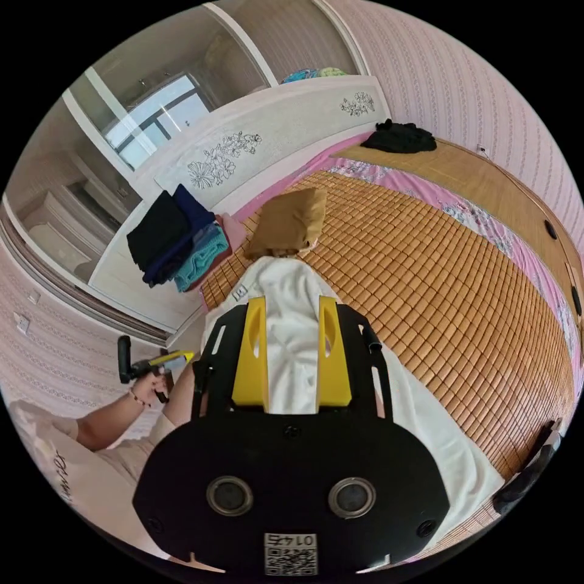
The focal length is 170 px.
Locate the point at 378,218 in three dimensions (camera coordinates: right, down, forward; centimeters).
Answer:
(29.9, -28.3, 51.9)

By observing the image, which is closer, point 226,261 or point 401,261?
point 401,261

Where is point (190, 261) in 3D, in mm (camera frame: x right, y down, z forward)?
(-376, -134, 547)

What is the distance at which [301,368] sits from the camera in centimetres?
37.6

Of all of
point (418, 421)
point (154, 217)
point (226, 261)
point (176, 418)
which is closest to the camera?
point (418, 421)

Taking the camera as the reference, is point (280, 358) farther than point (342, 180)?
No

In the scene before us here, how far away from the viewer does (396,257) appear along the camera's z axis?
437mm

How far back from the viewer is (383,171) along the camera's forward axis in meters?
0.646

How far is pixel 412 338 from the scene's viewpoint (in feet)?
1.111

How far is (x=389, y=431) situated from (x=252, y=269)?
0.539 metres

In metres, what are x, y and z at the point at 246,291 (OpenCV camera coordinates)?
(-0.144, -0.024, 0.512)

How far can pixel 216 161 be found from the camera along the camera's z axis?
2.189ft

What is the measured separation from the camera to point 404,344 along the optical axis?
34.0 cm

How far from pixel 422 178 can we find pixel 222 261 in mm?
996

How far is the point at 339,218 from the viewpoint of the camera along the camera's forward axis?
0.579 meters

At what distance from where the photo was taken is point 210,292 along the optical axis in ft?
2.146

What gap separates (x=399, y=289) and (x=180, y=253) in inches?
27.23

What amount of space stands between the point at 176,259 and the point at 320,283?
500 mm

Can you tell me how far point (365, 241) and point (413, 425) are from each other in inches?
19.95

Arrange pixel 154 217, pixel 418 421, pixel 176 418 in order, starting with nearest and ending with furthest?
pixel 418 421, pixel 176 418, pixel 154 217

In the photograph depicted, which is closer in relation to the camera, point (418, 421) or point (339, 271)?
point (418, 421)

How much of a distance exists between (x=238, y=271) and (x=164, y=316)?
1.130m

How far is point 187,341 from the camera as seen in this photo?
142.3cm
